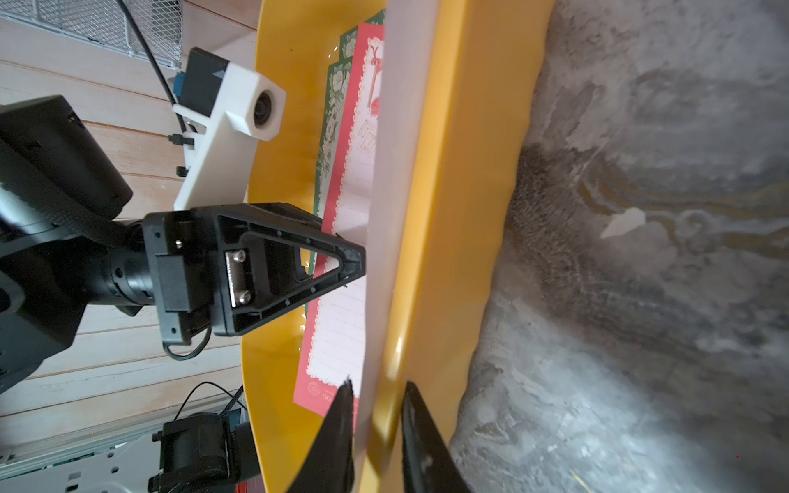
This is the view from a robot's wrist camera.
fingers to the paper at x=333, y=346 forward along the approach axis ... 0.06 m
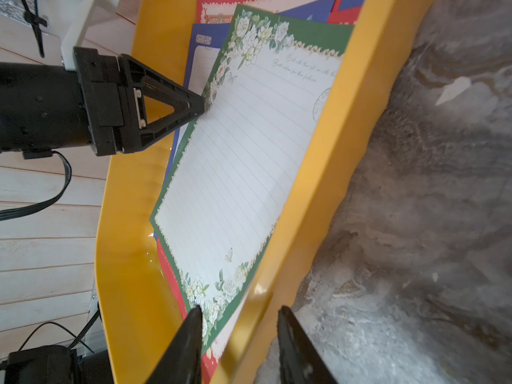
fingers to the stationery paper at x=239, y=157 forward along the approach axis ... 0.11 m
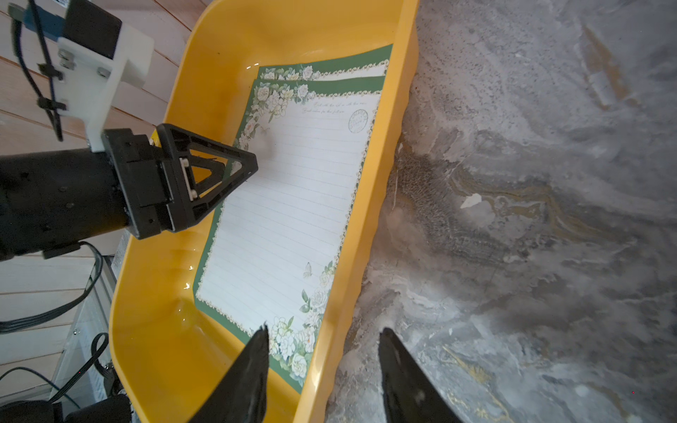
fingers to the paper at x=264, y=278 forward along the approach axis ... 0.11 m
